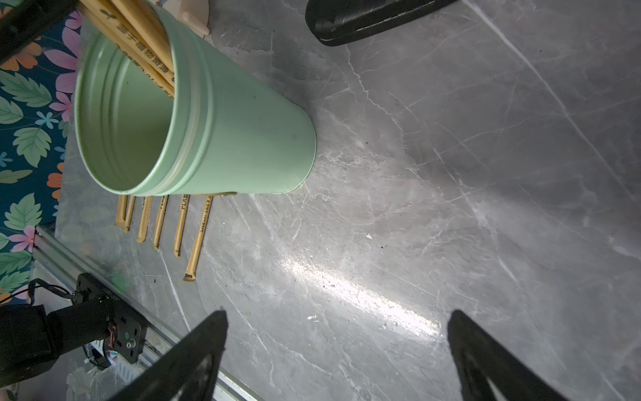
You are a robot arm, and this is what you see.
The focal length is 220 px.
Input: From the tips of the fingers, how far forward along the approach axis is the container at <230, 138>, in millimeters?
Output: 81 millimeters
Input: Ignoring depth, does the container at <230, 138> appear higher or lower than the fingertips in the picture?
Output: higher
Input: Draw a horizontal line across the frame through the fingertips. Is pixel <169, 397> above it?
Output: no
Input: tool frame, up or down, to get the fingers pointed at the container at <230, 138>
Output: up
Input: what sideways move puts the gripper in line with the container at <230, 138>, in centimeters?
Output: left by 7 centimeters
